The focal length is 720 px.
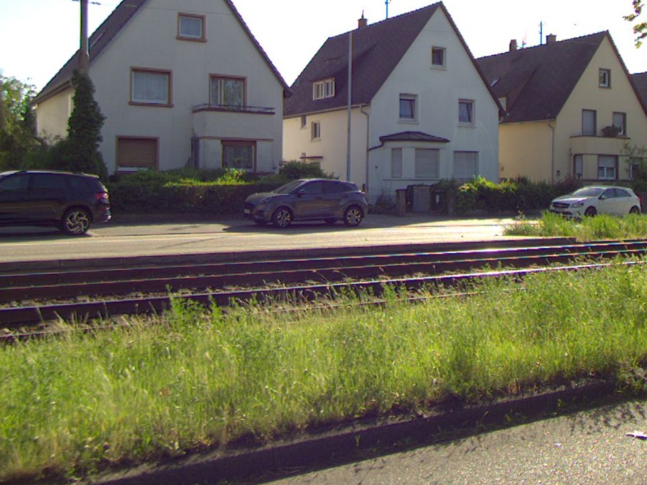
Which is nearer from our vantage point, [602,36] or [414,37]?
[414,37]

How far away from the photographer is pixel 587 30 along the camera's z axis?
45030mm

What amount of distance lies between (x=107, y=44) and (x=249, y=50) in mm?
6401

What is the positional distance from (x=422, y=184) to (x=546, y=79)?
16936 millimetres

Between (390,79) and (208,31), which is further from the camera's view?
(390,79)

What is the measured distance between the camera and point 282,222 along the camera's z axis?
22825 mm

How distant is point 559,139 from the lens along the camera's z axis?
141ft

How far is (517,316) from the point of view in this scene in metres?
6.24

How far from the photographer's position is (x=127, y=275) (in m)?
11.4

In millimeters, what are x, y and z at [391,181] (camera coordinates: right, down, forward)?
(3454, -2968, 36117)

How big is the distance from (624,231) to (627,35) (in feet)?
41.2

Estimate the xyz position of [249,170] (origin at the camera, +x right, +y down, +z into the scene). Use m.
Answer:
(-2.92, -2.73, 28.32)

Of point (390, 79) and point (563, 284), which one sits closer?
point (563, 284)

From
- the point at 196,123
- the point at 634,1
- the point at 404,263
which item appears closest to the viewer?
the point at 634,1

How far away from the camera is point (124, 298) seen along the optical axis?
850 centimetres

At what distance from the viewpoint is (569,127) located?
4329 cm

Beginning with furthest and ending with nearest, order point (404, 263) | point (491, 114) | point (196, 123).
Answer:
point (491, 114) > point (196, 123) > point (404, 263)

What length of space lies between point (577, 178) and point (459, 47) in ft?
30.8

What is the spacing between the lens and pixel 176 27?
100ft

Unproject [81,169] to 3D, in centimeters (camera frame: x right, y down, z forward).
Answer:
(-784, -229, 2324)

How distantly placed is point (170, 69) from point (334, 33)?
58.6 feet

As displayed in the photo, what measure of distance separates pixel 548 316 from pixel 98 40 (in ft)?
89.1

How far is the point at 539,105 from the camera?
4339 centimetres
